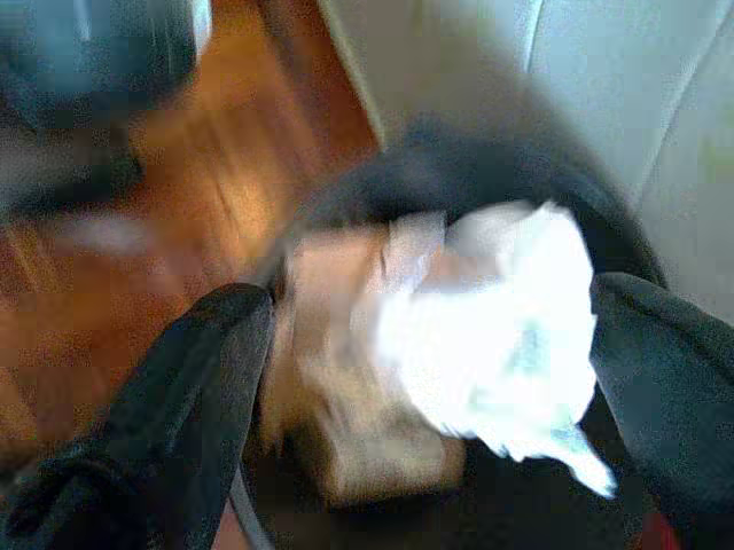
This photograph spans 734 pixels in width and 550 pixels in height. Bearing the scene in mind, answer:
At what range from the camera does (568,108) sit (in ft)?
0.971

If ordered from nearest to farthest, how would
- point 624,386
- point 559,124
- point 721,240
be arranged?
point 624,386, point 721,240, point 559,124

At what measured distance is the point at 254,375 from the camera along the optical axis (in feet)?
0.296

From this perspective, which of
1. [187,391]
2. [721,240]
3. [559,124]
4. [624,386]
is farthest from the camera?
[559,124]

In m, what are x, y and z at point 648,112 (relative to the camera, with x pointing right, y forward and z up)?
(0.158, 0.253, 0.088)

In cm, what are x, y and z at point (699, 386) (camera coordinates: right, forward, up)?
(5.0, 6.9, -1.7)

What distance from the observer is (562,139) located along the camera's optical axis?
0.311m

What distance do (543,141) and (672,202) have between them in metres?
0.095

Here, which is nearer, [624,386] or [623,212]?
[624,386]

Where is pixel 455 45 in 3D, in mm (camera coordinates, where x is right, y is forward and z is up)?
(71, 356, 176)

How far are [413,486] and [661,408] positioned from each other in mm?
298

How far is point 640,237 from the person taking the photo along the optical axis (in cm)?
29.5

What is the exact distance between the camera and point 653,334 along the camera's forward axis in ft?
0.257

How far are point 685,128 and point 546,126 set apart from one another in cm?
9.2

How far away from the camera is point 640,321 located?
0.267ft

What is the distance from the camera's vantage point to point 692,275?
0.277 metres

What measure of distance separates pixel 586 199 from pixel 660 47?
99 millimetres

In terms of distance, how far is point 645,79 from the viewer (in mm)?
246

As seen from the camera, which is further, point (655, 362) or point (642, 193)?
point (642, 193)

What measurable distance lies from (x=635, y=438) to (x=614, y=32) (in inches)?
9.61

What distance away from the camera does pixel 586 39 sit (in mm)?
262
